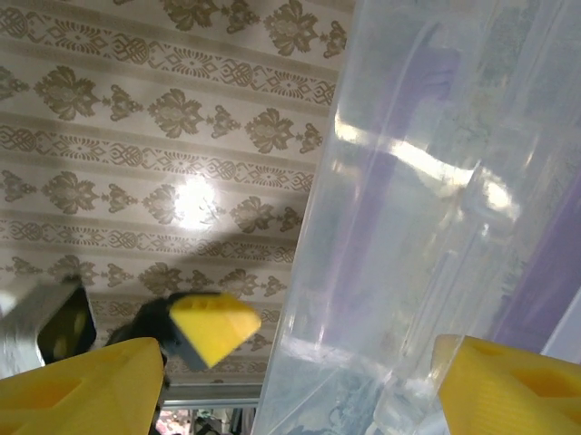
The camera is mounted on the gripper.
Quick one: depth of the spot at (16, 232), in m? 0.519
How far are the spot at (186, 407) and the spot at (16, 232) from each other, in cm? 43.2
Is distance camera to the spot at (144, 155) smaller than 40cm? No
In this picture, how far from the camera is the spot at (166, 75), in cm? 46.5
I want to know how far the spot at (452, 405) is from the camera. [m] 0.084
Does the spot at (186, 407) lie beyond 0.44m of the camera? Yes
